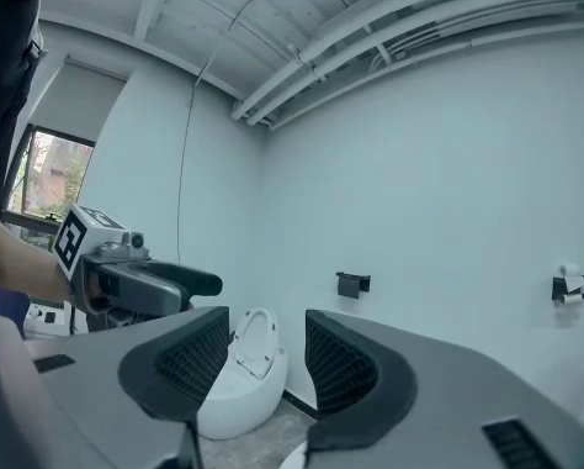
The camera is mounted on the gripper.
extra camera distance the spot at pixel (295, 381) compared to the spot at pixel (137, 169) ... 0.7 feet
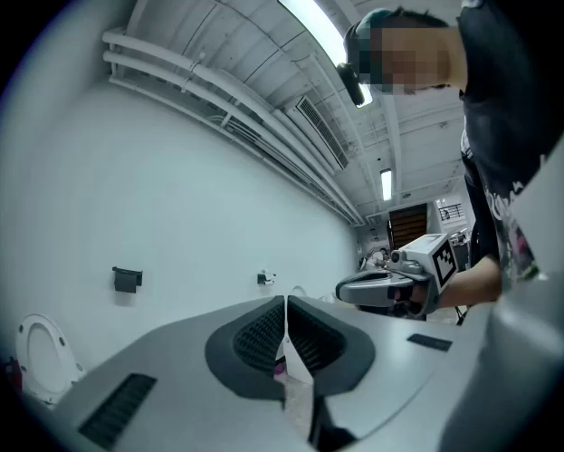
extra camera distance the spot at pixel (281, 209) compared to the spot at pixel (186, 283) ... 3.2 feet
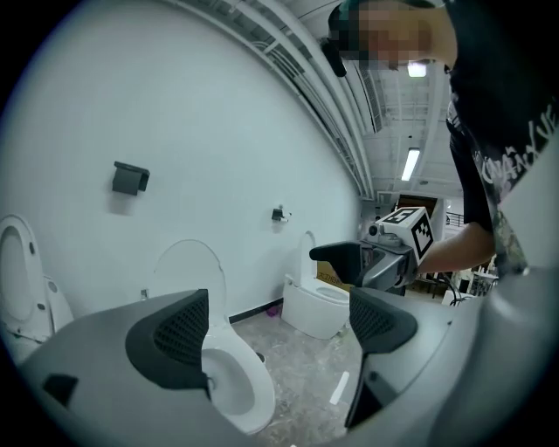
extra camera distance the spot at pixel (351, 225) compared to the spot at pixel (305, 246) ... 7.2 feet
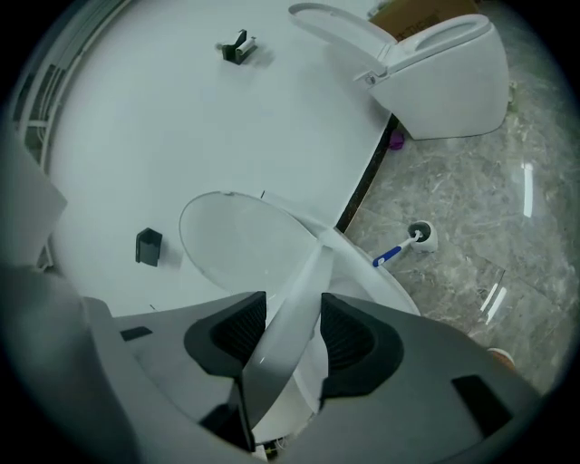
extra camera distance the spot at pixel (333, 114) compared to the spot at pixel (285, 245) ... 0.7 feet
